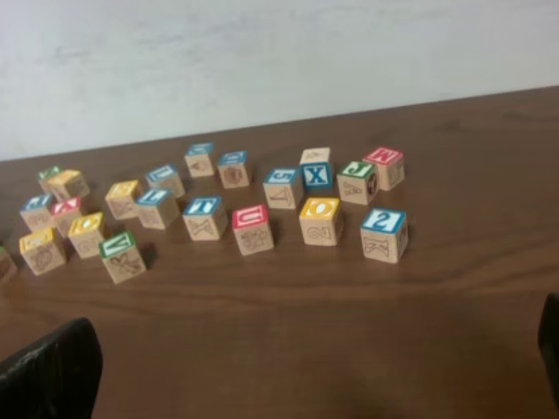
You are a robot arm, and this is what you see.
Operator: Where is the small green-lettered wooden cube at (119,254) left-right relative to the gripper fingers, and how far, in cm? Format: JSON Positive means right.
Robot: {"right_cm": -16.3}
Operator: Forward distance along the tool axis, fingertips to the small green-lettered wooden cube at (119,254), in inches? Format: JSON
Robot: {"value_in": 9.7}
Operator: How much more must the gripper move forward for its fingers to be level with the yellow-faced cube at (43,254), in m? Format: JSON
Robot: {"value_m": 0.275}
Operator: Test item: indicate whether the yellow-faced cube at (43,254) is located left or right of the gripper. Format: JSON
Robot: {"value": "left"}
